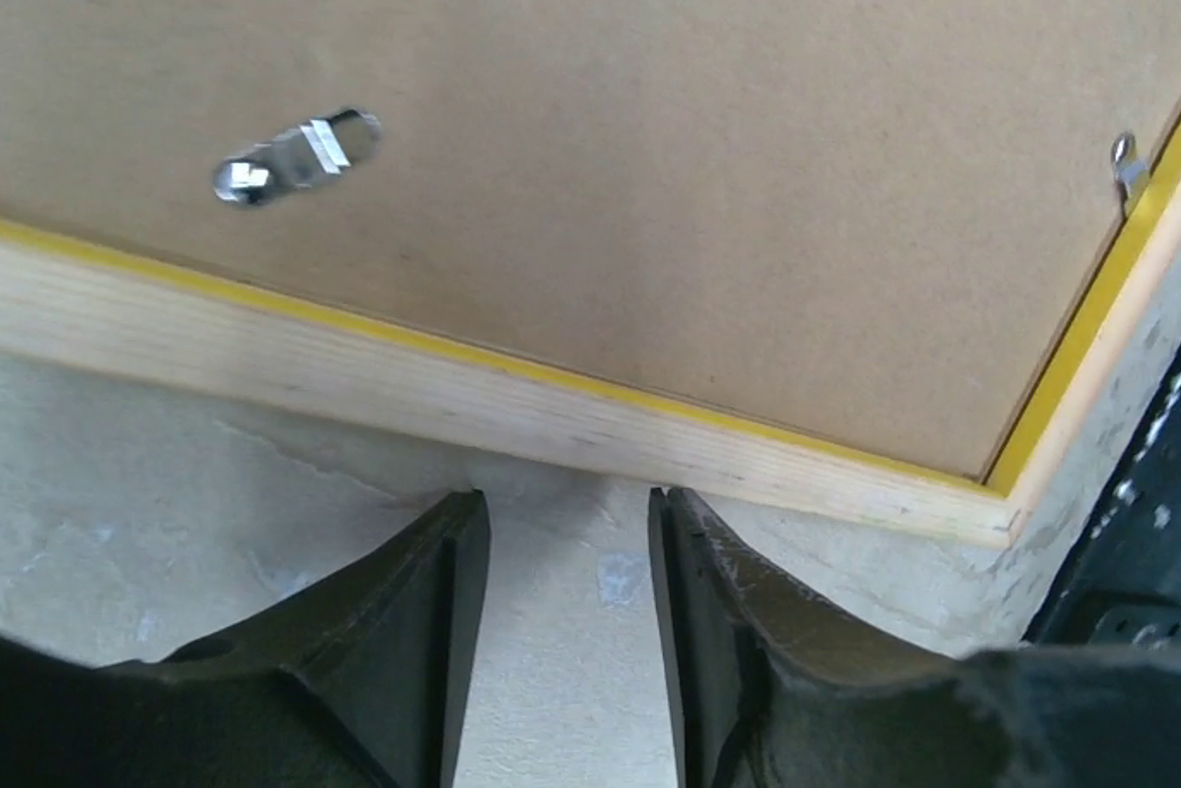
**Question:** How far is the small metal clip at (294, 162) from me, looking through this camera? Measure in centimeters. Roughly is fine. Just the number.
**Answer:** 11

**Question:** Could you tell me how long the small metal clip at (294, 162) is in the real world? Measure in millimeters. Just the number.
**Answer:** 25

